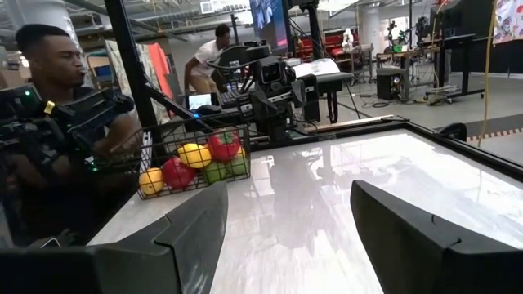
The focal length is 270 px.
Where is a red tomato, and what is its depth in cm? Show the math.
Position in the image: (176, 172)
Opposite edges: (166, 162), (188, 184)
Span in the image = √((188 − 166)² + (184 − 162)²) = 31 px
True span ≈ 6.9 cm
Distance from the camera = focal length × true span ÷ span in the image = 270 × 6.9 ÷ 31 = 60.1 cm
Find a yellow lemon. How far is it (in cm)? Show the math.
Position in the image: (194, 154)
Opposite edges: (180, 155), (210, 155)
Span in the image = 210 − 180 = 30 px
True span ≈ 6.7 cm
Distance from the camera = focal length × true span ÷ span in the image = 270 × 6.7 ÷ 30 = 60.3 cm
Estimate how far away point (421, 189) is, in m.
0.46
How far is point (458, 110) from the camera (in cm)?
347.8
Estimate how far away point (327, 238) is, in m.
0.37
